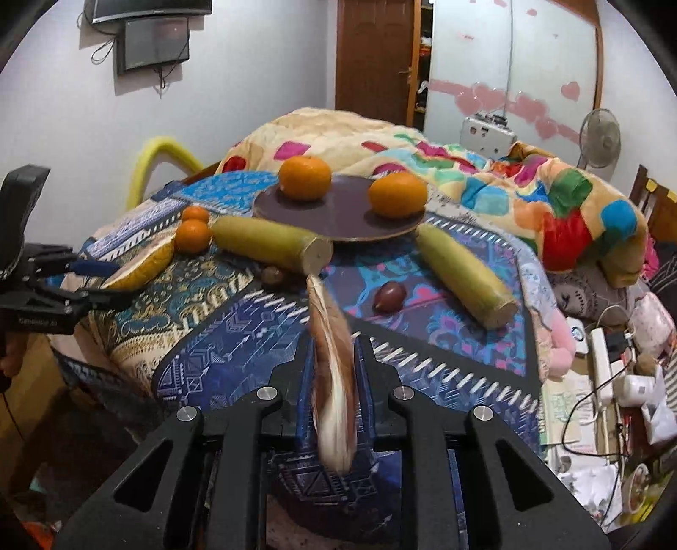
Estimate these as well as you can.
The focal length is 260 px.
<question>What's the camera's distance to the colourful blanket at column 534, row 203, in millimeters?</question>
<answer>About 458 mm</answer>
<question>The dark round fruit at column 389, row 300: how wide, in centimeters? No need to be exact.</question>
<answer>About 2 cm</answer>
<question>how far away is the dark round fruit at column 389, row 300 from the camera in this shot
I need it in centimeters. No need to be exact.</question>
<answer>About 18 cm</answer>
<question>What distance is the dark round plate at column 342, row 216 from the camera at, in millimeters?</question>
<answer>About 287 mm</answer>
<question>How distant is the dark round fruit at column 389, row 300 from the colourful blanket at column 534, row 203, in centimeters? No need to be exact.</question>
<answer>About 55 cm</answer>
